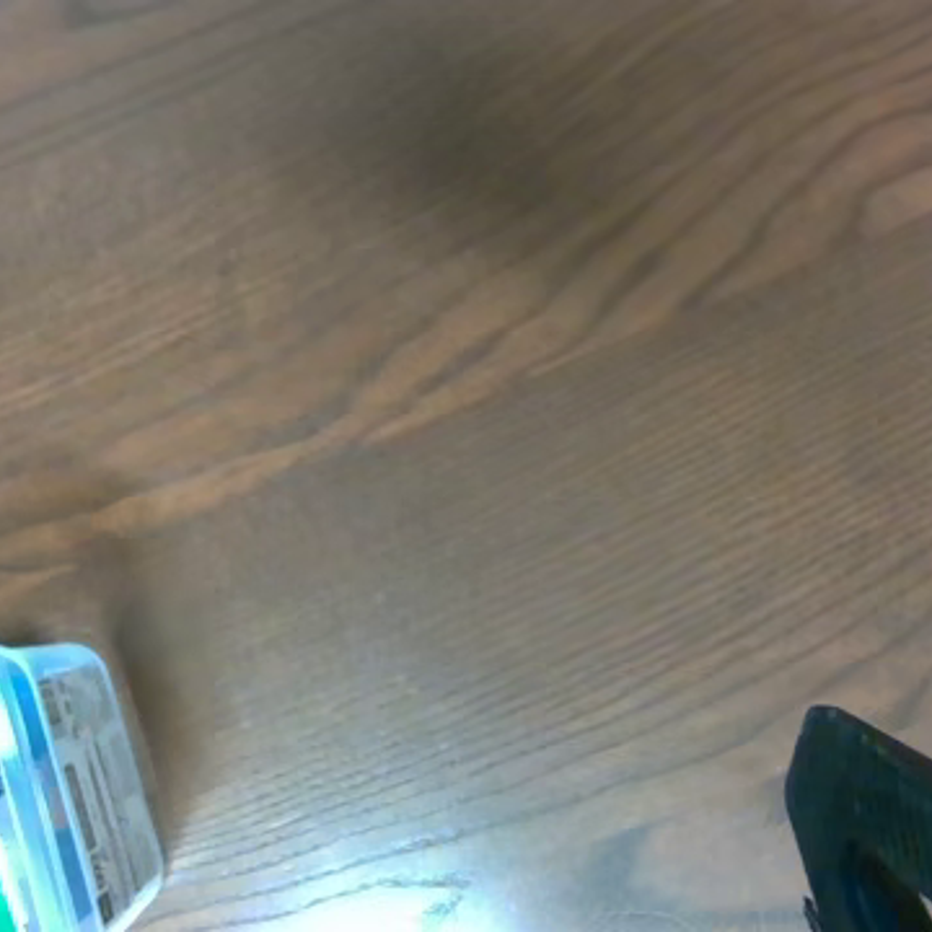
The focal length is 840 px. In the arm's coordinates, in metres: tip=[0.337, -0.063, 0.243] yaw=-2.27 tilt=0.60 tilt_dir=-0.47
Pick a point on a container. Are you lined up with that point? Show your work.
Container: at (55, 855)
Going straight down, the gripper lands at: (474, 645)
Offset right in the picture ~ -0.139 m
Offset up in the picture ~ -0.068 m
Picture right, in the arm's axes = (cos(yaw), sin(yaw)) = (cos(-2.27), sin(-2.27)) = (-0.644, -0.765)
Picture up, in the arm's axes = (-sin(yaw), cos(yaw)) = (0.765, -0.644)
Move = offset right * picture right + offset up * picture up = -0.139 * (-0.644, -0.765) + (-0.068) * (0.765, -0.644) = (0.037, 0.150) m
New position = tip + move = (0.337, -0.063) + (0.037, 0.150) = (0.374, 0.087) m
Length of the move = sqrt(0.037**2 + 0.150**2) = 0.154 m
Lined up (within 0.02 m)? 0.154 >= 0.02, so no
